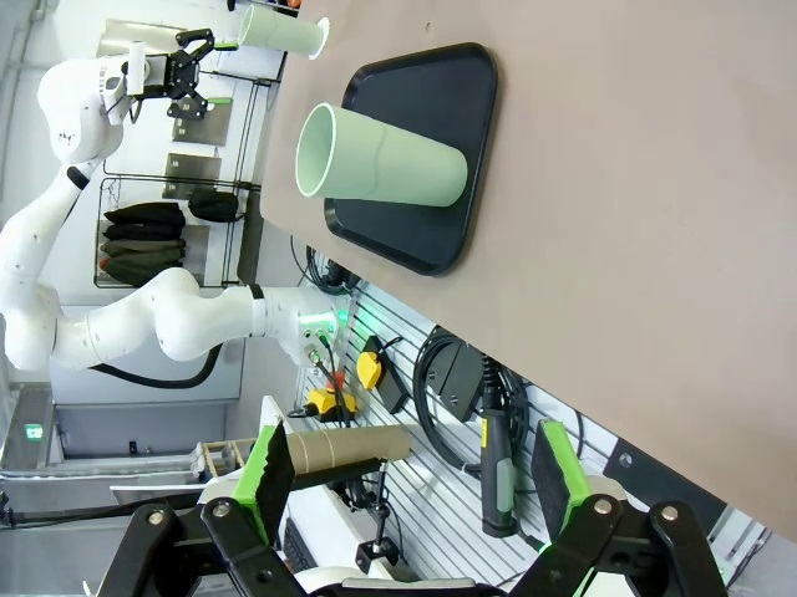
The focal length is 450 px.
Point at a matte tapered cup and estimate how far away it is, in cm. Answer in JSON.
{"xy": [353, 156], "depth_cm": 36.6}
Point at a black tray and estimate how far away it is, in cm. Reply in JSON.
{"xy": [436, 93], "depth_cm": 49.5}
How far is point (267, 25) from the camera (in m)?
0.703
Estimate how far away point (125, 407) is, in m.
4.042
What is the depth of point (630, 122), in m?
0.299
